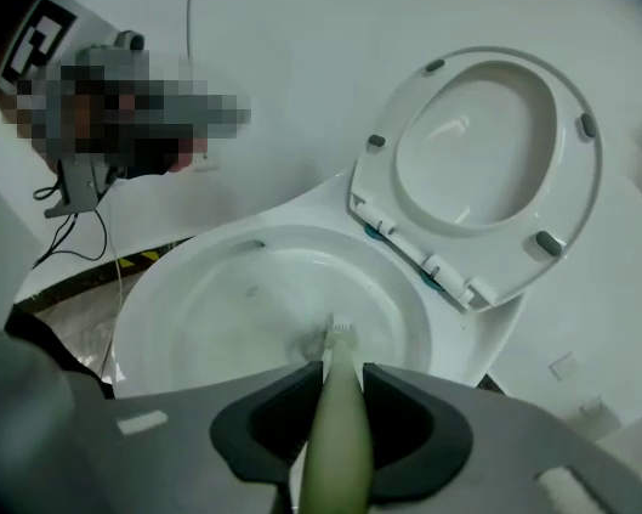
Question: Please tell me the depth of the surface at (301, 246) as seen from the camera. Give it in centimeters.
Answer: 35.3 cm

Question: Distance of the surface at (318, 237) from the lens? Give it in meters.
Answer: 0.343 m

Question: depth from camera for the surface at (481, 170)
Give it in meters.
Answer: 0.202 m

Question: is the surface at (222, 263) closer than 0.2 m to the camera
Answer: no

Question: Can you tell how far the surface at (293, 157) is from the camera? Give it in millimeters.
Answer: 753 mm

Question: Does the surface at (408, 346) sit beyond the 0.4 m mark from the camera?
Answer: no

